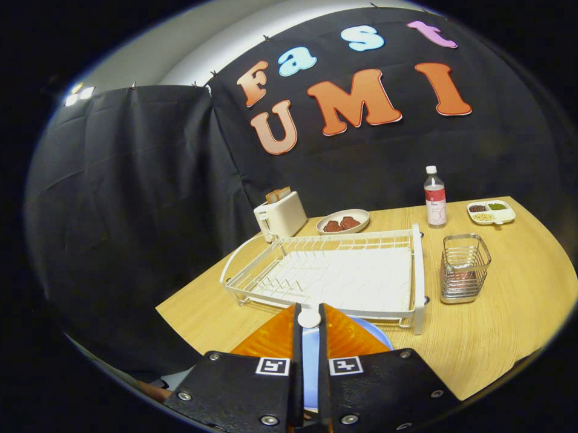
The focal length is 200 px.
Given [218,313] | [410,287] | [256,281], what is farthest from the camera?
[256,281]

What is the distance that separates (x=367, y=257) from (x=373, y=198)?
0.456 meters

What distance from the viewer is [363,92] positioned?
606 millimetres

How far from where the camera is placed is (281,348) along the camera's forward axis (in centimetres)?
8.0

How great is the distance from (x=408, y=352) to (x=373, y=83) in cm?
89.5

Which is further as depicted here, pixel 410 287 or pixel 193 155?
pixel 193 155

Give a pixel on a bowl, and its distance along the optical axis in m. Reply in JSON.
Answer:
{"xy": [344, 221], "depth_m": 0.705}

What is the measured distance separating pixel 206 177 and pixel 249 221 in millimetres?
409

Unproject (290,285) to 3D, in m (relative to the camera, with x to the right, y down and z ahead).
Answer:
(0.002, 0.182, 0.436)

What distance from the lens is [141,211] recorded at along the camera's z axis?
77.1cm

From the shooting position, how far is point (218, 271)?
25.89 inches

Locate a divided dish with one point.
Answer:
(491, 211)

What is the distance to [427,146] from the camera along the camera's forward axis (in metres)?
0.564

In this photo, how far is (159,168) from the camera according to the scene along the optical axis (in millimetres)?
855

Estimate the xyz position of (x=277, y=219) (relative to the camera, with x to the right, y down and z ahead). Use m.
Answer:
(-0.041, 0.011, 0.698)

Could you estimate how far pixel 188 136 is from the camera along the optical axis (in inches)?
38.38

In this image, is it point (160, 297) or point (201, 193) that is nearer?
point (160, 297)

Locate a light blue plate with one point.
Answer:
(377, 335)

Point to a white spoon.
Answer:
[308,318]

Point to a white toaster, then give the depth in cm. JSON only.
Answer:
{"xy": [279, 215], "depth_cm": 69.9}

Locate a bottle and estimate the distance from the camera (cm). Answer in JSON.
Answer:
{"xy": [434, 205], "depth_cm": 41.5}

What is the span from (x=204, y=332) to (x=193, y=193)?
87.2 centimetres

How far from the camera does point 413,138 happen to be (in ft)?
1.921
